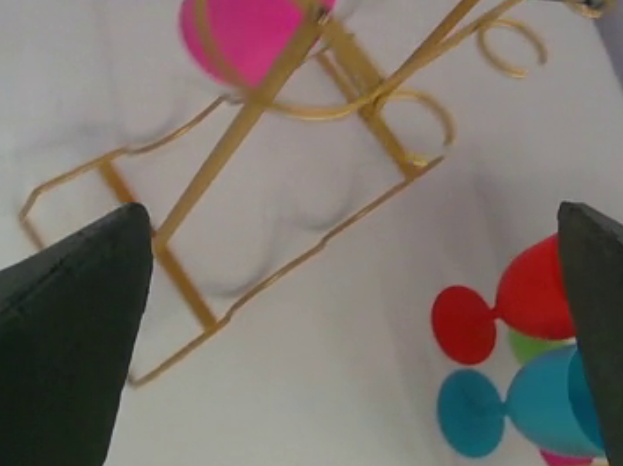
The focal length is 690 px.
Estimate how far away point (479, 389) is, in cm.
63.0
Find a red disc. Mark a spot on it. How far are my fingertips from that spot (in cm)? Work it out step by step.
Where the fingertips would meet: pixel (352, 218), depth ≈ 14.9 cm
Red disc: pixel (465, 326), depth ≈ 65.2 cm
Forward = object depth − fingertip depth = 65.2 − 14.9 = 50.3 cm
Right of the fingertips ≈ 10.0 cm
Down from the fingertips ≈ 16.5 cm
Total distance = √(forward² + right² + down²) = √(50.3² + 10.0² + 16.5²) = 53.9 cm
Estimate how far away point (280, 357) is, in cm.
55.4
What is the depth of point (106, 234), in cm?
12.3
